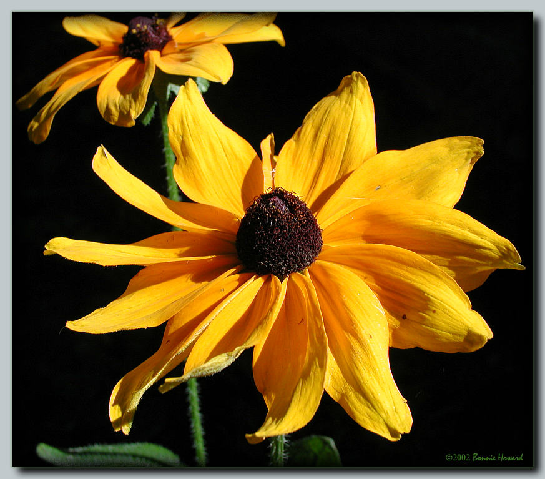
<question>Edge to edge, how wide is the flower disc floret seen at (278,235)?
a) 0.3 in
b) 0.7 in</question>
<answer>b</answer>
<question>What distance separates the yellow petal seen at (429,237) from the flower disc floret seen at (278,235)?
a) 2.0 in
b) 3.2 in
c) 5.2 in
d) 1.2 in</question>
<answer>d</answer>
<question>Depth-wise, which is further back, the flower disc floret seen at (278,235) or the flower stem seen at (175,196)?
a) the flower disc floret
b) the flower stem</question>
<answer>b</answer>
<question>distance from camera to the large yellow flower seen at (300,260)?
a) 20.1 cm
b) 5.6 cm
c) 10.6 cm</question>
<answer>a</answer>
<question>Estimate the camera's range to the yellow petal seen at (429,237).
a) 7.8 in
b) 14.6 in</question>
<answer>a</answer>
